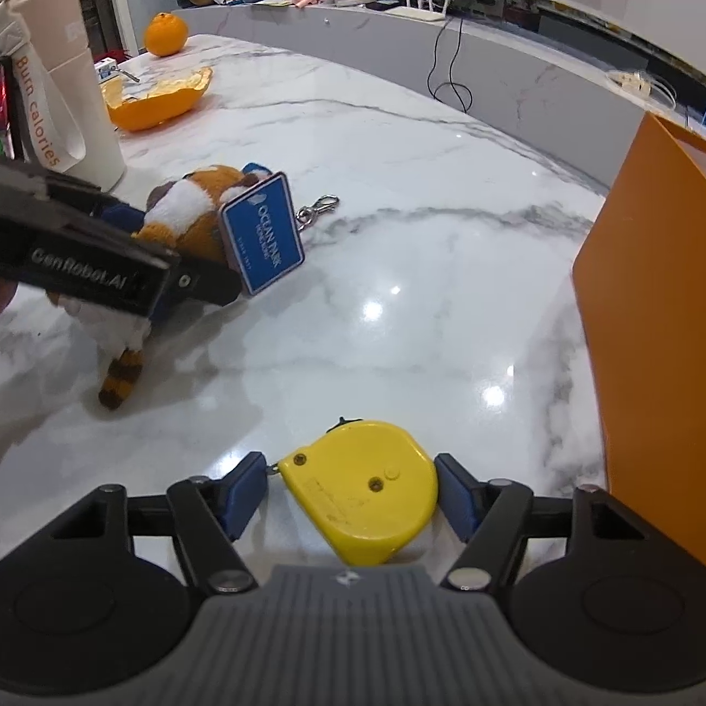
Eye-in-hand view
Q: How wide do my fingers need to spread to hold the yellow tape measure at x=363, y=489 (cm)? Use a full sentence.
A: A grasp on the yellow tape measure at x=363, y=489 requires a jaw opening of about 4.3 centimeters.
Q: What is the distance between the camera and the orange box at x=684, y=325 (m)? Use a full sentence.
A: In camera coordinates, the orange box at x=684, y=325 has a depth of 0.115 meters.
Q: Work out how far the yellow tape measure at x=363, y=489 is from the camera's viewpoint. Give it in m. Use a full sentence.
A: The z-distance from the camera to the yellow tape measure at x=363, y=489 is 0.126 meters.
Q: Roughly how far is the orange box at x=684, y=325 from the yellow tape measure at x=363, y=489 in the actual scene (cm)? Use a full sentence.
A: The vector from the orange box at x=684, y=325 to the yellow tape measure at x=363, y=489 has a length of 13.4 centimeters.
